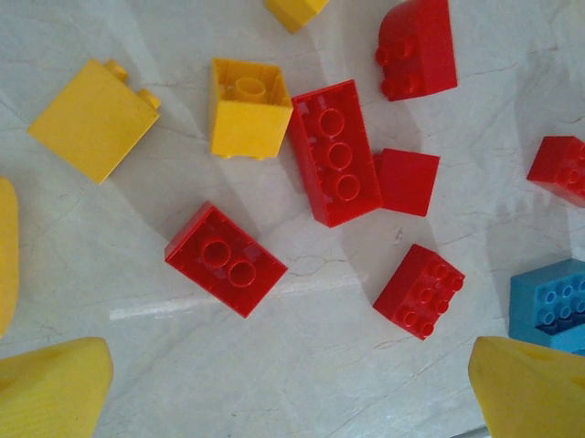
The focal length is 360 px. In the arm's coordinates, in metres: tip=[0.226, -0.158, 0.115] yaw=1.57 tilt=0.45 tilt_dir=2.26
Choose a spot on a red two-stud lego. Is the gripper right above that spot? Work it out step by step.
Red two-stud lego: pixel (212, 251)
Going straight down, the gripper lands at: (229, 269)
Offset right in the image ~ -0.007 m
Offset up in the image ~ 0.009 m
Image right, in the arm's axes = (cos(yaw), sin(yaw)) = (cos(1.57), sin(1.57)) = (0.001, 1.000)
Image up, in the arm's axes = (-sin(yaw), cos(yaw)) = (-1.000, 0.001)
Move = offset right * image right + offset up * image up = -0.007 * (0.001, 1.000) + 0.009 * (-1.000, 0.001) = (-0.009, -0.007) m
Goal = tip + move = (0.226, -0.158) + (-0.009, -0.007) = (0.217, -0.165) m
Distance to move = sqrt((-0.009)**2 + (-0.007)**2) = 0.011 m
Lined up (within 0.02 m)? 0.011 < 0.02, so yes
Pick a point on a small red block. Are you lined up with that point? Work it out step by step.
Small red block: pixel (407, 173)
Going straight down, the gripper lands at: (229, 269)
Offset right in the image ~ 0.093 m
Offset up in the image ~ 0.042 m
Image right, in the arm's axes = (cos(yaw), sin(yaw)) = (cos(1.57), sin(1.57)) = (0.001, 1.000)
Image up, in the arm's axes = (-sin(yaw), cos(yaw)) = (-1.000, 0.001)
Move = offset right * image right + offset up * image up = 0.093 * (0.001, 1.000) + 0.042 * (-1.000, 0.001) = (-0.042, 0.093) m
Goal = tip + move = (0.226, -0.158) + (-0.042, 0.093) = (0.184, -0.065) m
Distance to move = sqrt((-0.042)**2 + 0.093**2) = 0.102 m
Lined up (within 0.02 m)? 0.102 >= 0.02, so no
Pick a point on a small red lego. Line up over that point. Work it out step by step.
Small red lego: pixel (558, 171)
Going straight down, the gripper lands at: (229, 269)
Offset right in the image ~ 0.210 m
Offset up in the image ~ 0.042 m
Image right, in the arm's axes = (cos(yaw), sin(yaw)) = (cos(1.57), sin(1.57)) = (0.001, 1.000)
Image up, in the arm's axes = (-sin(yaw), cos(yaw)) = (-1.000, 0.001)
Move = offset right * image right + offset up * image up = 0.210 * (0.001, 1.000) + 0.042 * (-1.000, 0.001) = (-0.042, 0.210) m
Goal = tip + move = (0.226, -0.158) + (-0.042, 0.210) = (0.184, 0.052) m
Distance to move = sqrt((-0.042)**2 + 0.210**2) = 0.214 m
Lined up already (within 0.02 m)? 0.214 >= 0.02, so no
